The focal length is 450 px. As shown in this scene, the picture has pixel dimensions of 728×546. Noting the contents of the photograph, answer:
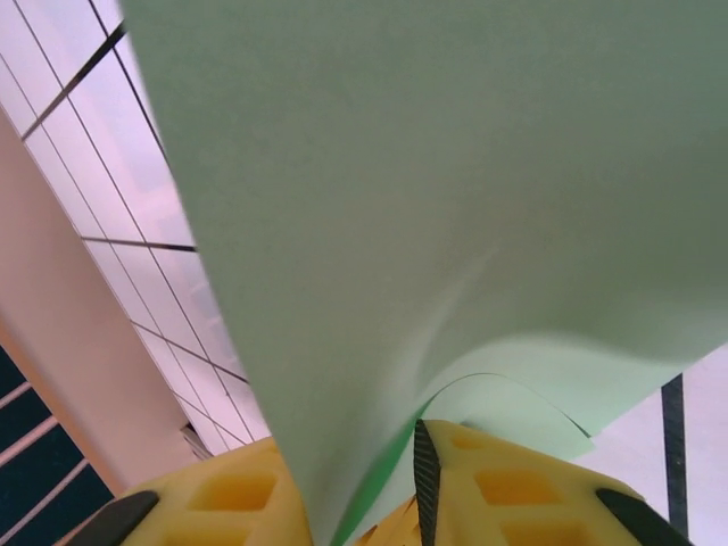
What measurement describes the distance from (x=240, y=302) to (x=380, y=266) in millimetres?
20

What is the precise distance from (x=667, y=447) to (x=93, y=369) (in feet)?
2.033

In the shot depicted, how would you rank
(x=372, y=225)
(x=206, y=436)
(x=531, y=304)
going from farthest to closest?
1. (x=206, y=436)
2. (x=531, y=304)
3. (x=372, y=225)

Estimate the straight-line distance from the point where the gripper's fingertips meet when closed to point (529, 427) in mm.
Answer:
53

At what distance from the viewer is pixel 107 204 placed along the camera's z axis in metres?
0.321

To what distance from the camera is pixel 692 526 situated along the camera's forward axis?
0.354ft

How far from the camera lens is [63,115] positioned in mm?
291

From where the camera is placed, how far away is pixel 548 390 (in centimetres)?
11.2

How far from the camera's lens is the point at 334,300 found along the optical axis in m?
0.057

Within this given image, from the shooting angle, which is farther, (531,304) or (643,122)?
(531,304)

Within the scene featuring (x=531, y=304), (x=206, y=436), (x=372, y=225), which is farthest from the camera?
(x=206, y=436)

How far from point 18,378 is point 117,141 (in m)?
0.420

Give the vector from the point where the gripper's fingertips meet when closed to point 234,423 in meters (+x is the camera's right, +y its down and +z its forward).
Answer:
(-0.114, 0.093, 0.298)

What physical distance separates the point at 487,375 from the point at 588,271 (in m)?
0.037

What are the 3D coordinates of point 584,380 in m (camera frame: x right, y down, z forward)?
(0.051, 0.024, 0.104)

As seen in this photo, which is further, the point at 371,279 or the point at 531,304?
the point at 531,304

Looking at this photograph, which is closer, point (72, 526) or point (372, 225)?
point (372, 225)

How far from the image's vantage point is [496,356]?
0.341 ft

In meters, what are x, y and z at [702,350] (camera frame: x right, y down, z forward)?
(0.065, 0.014, 0.085)

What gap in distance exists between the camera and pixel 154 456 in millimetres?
628

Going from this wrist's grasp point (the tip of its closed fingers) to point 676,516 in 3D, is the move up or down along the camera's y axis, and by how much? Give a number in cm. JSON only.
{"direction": "down", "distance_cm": 2.5}

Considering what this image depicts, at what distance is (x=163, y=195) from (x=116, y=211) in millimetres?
102

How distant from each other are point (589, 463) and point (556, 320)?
2.12 inches

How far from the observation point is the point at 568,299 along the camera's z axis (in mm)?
89

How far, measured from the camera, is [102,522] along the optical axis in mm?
58

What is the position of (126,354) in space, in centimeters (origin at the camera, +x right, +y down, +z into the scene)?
(-31.0, 10.0, 58.4)

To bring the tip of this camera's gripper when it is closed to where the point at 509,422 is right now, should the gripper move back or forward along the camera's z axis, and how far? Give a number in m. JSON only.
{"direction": "forward", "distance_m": 0.031}
